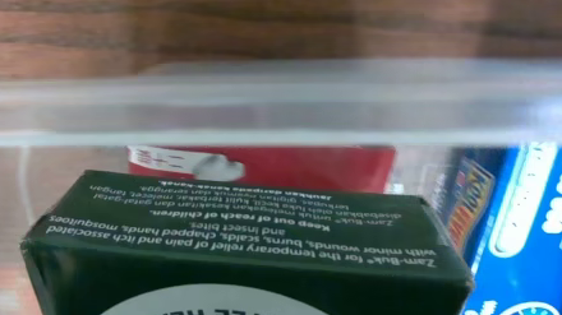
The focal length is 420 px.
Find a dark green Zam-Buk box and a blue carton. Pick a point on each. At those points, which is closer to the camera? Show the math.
Dark green Zam-Buk box: pixel (252, 305), depth ≈ 6.1 cm
Blue carton: pixel (530, 248), depth ≈ 12.2 cm
Comparison: 6.1 < 12.2
Answer: dark green Zam-Buk box
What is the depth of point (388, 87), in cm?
13.1
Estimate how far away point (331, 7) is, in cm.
12.3
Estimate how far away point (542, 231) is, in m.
0.120
